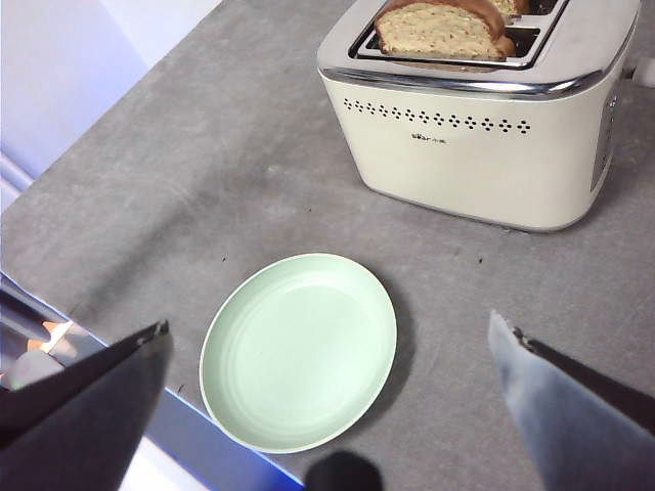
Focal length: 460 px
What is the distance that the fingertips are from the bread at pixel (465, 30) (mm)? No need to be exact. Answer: 293 mm.
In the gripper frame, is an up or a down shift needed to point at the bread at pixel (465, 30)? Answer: Up.
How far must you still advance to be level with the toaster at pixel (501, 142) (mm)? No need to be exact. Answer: 253 mm.
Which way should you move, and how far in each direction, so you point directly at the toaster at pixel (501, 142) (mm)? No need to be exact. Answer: Right 131 mm, then up 15 mm.
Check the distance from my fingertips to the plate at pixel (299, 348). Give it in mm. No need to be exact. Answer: 330 mm.
